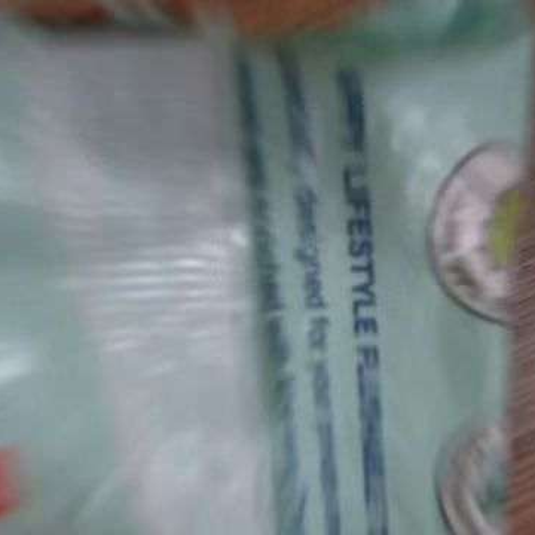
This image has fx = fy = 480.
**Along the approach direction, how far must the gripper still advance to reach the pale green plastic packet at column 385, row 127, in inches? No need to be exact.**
3

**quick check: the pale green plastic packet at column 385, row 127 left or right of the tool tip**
right

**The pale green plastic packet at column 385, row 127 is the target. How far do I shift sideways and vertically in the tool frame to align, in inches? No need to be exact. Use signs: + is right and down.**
(1, -2)

